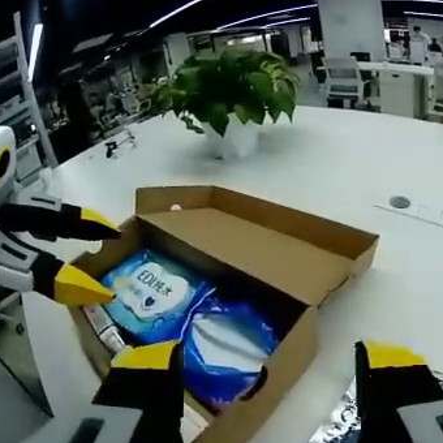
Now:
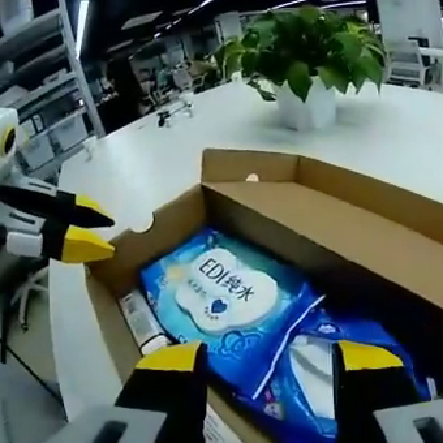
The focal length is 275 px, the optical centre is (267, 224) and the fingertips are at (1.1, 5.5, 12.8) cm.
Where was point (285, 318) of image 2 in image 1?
[190, 303]
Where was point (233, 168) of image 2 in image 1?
[160, 201]
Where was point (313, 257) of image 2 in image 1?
[211, 265]
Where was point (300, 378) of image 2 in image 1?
[197, 341]
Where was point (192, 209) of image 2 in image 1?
[130, 234]
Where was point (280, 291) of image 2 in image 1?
[190, 287]
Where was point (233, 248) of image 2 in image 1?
[160, 261]
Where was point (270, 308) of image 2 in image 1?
[182, 299]
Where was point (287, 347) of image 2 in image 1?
[190, 322]
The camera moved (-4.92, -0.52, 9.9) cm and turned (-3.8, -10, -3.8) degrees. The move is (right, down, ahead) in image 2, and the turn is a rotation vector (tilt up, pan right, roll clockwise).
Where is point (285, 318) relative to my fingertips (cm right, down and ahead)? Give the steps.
Match in image 1: (190, 303)
Lens distortion: too large to triangulate
Depth: about 19.1 cm
Right of the camera: about 1.3 cm
Down from the camera: about 6.8 cm
Offset = (right, down, depth) - fingertips = (1.3, 6.8, 19.1) - (1.1, 5.5, 12.8) = (0.2, 1.3, 6.3) cm
Would the fingertips close on that exact spot? no
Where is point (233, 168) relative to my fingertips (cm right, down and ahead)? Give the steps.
Match in image 1: (160, 201)
Lens distortion: too large to triangulate
Depth: about 31.6 cm
Right of the camera = (x - centre x) * depth / focal length = (233 - 267) * 31.6 / 275 = -3.9 cm
Down from the camera = (y - centre y) * depth / focal length = (168 - 224) * 31.6 / 275 = -6.4 cm
Offset = (right, down, depth) - fingertips = (-3.9, -6.4, 31.6) - (1.1, 5.5, 12.8) = (-5.0, -11.9, 18.8) cm
Would the fingertips close on that exact spot? no
